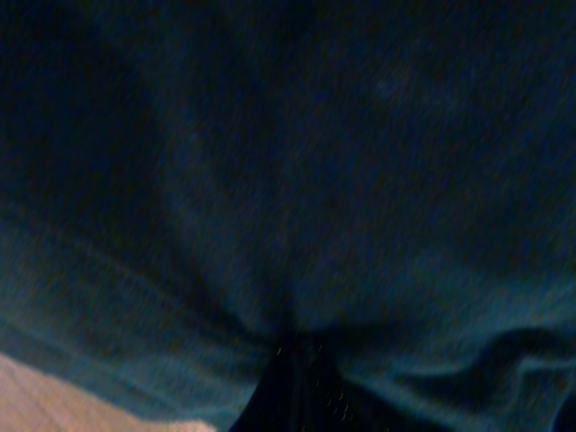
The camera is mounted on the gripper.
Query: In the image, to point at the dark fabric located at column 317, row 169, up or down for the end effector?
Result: Up.
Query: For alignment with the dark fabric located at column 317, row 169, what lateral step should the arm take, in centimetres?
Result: 0.3 cm to the right.
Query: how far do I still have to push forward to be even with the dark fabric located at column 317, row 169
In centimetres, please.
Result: 1.5 cm.
